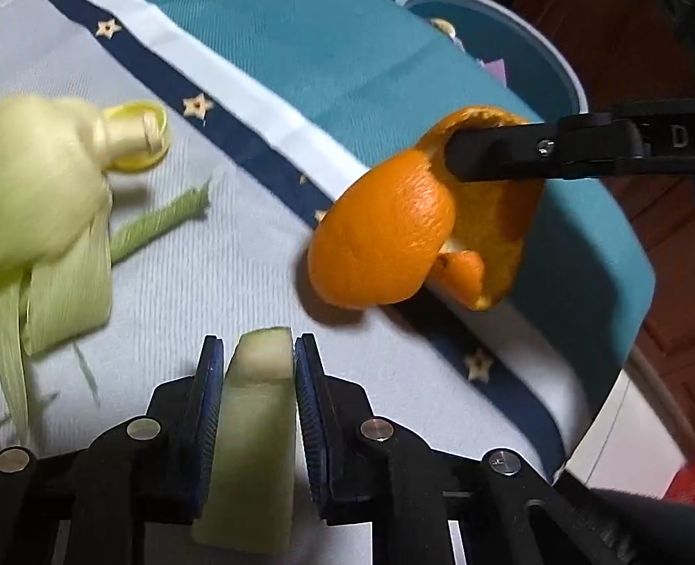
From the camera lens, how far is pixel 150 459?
70 mm

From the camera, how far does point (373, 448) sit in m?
0.079

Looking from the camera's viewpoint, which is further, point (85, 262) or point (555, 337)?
point (555, 337)

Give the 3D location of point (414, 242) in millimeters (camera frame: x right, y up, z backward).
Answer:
(22, 13, -136)

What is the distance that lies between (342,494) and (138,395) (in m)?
0.098

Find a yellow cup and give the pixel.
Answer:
(148, 163)

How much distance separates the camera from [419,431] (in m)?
0.162

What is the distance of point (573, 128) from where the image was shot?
0.369 ft

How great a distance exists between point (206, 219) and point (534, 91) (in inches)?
18.51

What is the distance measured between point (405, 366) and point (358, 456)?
9.2cm

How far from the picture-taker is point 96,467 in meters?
0.060

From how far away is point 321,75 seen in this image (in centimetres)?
21.7

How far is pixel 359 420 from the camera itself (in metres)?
0.088

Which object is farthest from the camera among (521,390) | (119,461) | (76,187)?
(521,390)

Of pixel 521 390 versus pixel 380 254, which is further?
pixel 521 390

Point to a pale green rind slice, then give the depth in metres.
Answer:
(253, 432), 0.117 metres

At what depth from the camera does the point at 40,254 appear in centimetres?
10.5

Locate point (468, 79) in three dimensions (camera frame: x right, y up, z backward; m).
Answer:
(0.086, 0.129, -0.253)

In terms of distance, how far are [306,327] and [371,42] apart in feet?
0.617
